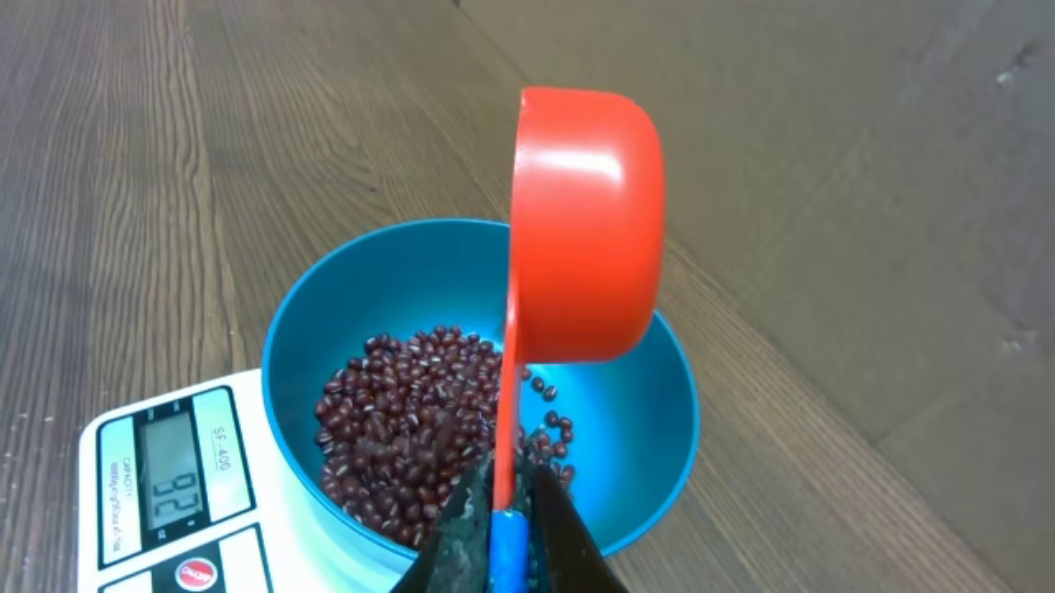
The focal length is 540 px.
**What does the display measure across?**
2.1 centimetres.

